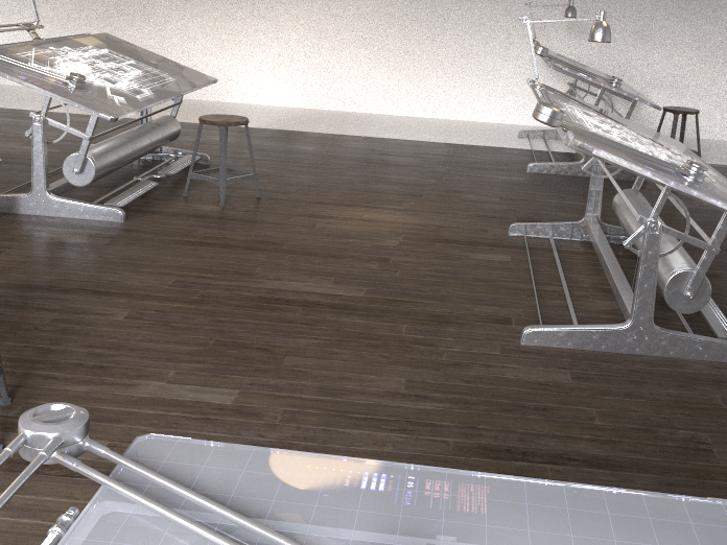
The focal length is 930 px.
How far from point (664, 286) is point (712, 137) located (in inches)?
257

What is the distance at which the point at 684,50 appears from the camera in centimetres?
944

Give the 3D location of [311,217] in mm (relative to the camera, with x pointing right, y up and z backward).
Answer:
(-315, 338, -5688)

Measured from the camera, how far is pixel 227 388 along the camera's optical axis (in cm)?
338

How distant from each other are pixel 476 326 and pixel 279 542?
2.98m

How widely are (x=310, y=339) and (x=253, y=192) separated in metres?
2.56

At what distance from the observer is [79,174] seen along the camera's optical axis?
17.7 ft

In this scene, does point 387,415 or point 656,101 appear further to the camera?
point 656,101

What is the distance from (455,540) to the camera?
47.7 inches

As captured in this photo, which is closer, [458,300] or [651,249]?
[651,249]

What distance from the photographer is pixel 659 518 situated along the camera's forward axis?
1.29 meters

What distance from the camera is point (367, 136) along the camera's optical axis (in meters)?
8.62

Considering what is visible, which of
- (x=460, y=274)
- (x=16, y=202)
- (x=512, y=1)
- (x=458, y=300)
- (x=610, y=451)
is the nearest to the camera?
(x=610, y=451)

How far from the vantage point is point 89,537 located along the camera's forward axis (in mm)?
1174

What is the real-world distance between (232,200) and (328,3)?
450 cm

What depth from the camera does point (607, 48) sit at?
31.3 feet

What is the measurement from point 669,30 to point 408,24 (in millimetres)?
2754

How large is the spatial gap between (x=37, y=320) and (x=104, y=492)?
283 cm

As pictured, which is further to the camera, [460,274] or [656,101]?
[656,101]

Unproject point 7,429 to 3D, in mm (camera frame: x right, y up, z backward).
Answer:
(-1115, -488, -3043)

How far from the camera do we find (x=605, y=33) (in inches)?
172

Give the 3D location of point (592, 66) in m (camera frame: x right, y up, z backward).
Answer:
(2.44, 2.20, -9.60)

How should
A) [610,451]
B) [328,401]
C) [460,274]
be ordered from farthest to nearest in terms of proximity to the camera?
1. [460,274]
2. [328,401]
3. [610,451]
